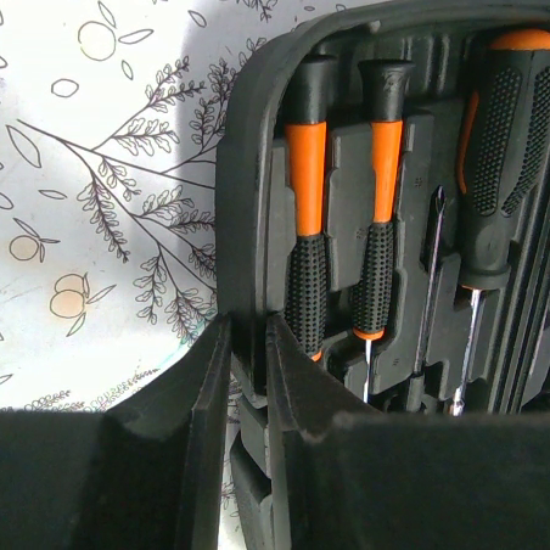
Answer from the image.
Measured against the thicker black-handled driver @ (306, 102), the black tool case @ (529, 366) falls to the right in the image.
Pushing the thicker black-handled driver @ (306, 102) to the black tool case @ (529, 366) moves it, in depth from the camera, farther
